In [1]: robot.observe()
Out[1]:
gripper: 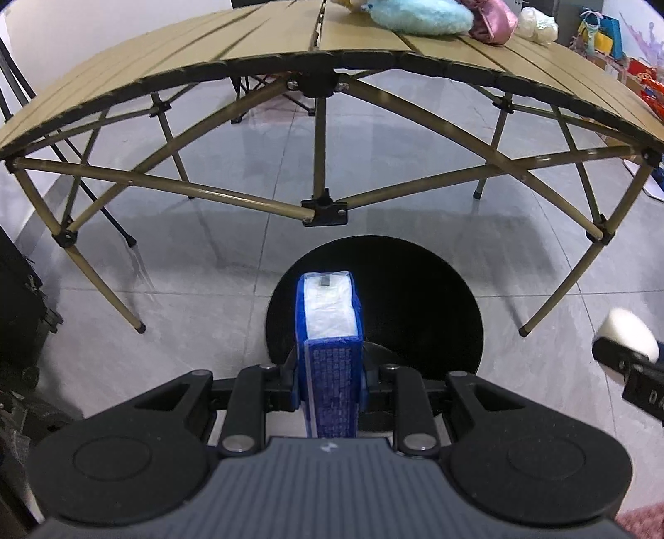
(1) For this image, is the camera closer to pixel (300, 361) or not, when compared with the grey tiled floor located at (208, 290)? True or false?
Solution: True
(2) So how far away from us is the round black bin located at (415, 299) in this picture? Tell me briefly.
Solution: Somewhere near 39.3 centimeters.
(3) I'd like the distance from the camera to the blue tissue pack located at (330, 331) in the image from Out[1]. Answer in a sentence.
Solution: The blue tissue pack located at (330, 331) in the image from Out[1] sits about 10.9 centimeters away.
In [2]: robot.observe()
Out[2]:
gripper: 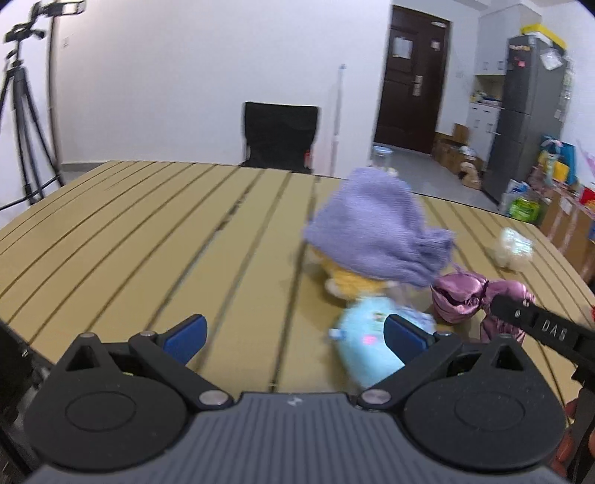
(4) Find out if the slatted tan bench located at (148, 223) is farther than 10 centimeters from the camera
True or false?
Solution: True
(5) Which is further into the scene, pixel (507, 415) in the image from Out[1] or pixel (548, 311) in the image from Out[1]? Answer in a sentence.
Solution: That's pixel (548, 311) in the image from Out[1].
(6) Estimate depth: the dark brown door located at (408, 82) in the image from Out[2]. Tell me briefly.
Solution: Roughly 312.0 centimeters.
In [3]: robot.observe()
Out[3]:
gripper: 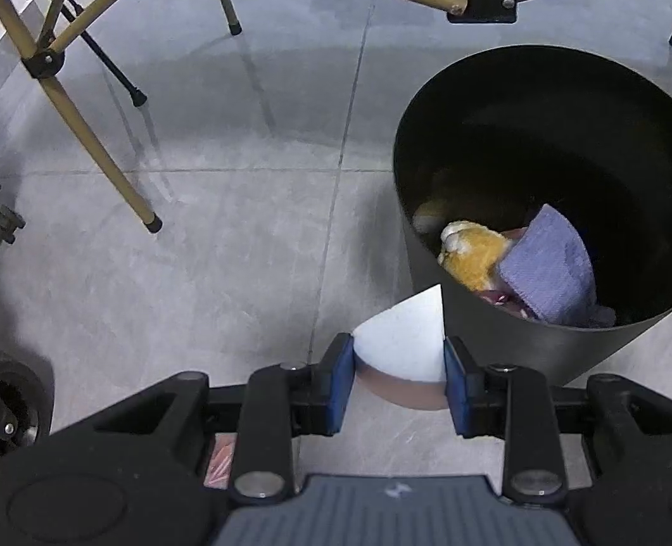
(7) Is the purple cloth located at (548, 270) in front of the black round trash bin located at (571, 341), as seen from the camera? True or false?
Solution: False
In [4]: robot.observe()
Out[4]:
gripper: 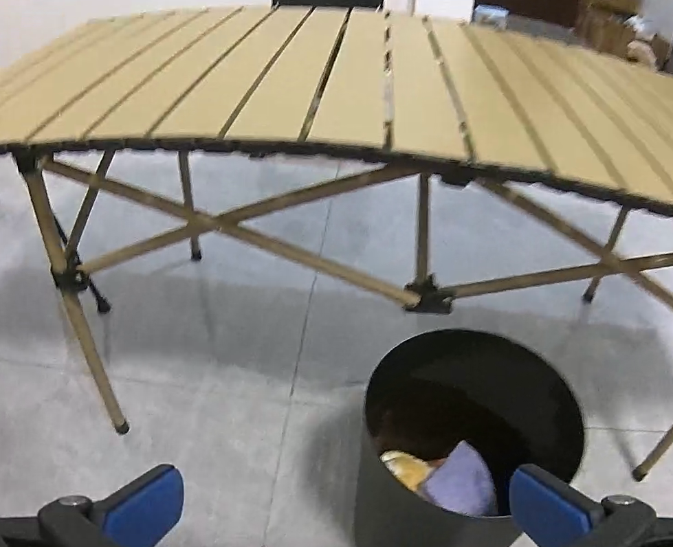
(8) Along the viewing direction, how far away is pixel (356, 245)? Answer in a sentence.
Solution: I'd estimate 108.4 centimeters.
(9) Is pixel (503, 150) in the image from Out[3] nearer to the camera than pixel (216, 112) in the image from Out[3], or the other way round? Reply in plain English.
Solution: Pixel (503, 150) in the image from Out[3], by the look of it.
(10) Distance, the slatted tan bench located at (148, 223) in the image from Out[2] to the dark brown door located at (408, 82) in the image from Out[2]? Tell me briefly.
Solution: Close to 398.0 centimeters.
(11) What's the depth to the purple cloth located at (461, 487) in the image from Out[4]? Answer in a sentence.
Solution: I'd estimate 52.4 centimeters.
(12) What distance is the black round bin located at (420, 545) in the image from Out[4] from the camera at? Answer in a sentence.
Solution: The black round bin located at (420, 545) in the image from Out[4] sits about 43.2 centimeters away.
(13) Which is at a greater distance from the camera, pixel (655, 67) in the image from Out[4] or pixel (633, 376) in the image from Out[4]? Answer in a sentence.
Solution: Pixel (655, 67) in the image from Out[4] is further.
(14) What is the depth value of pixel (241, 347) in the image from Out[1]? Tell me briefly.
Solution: 56.3 centimeters from the camera.
